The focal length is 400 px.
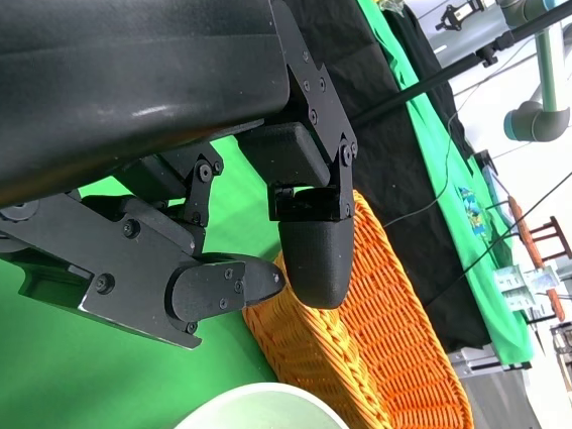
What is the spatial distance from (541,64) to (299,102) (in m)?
1.377

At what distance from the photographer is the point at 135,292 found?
85 mm

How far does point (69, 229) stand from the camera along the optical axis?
0.237ft

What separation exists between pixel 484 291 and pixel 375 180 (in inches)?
13.70

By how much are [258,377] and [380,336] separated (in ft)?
0.603

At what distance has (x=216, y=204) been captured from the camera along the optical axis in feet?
1.158

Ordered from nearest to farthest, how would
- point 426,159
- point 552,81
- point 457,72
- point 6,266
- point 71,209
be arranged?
point 71,209 → point 6,266 → point 457,72 → point 426,159 → point 552,81

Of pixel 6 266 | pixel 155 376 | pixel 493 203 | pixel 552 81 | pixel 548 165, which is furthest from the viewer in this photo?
pixel 548 165

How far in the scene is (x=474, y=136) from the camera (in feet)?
5.779

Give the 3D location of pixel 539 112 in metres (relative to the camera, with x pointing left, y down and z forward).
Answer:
(-0.839, -0.338, 1.276)

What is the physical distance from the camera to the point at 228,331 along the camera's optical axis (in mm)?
308

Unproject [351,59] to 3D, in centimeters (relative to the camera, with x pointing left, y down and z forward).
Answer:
(-13.8, -32.7, 82.9)

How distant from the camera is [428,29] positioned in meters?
1.297

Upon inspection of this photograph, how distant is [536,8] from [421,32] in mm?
328

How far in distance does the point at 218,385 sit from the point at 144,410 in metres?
0.060

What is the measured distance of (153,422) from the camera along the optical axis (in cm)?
23.4

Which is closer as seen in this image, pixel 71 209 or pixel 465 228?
pixel 71 209

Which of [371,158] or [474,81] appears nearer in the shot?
[371,158]

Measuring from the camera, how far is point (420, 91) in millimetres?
780

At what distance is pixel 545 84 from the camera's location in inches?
47.01

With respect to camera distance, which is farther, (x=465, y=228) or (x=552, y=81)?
(x=552, y=81)

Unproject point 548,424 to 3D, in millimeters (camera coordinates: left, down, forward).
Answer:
(-654, 524, 951)

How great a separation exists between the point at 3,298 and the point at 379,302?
352mm
